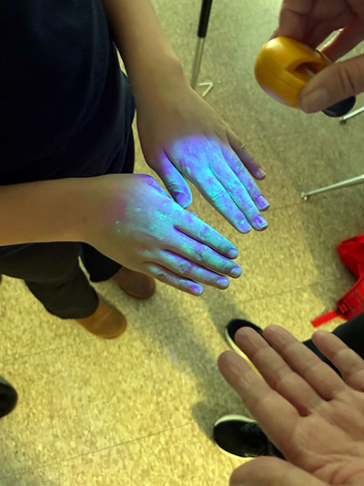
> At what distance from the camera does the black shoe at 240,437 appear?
Roughly 120.5 cm
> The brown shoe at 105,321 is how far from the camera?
Roughly 126.3 cm
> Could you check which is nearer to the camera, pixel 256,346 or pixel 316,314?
Pixel 256,346
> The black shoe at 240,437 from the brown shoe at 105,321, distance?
Roughly 36.1 cm
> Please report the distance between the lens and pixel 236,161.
Roughly 87.4 cm
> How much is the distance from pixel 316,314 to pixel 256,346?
Roughly 62.9 cm
